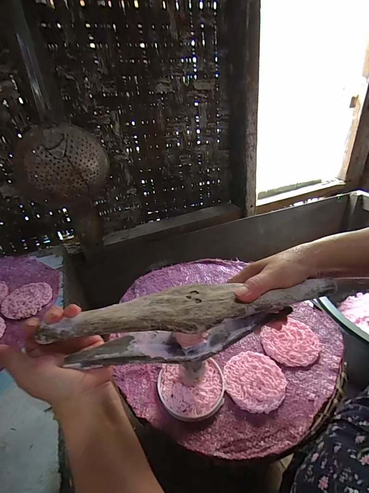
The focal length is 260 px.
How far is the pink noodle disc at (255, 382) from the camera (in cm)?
34.2
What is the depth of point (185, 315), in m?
0.259
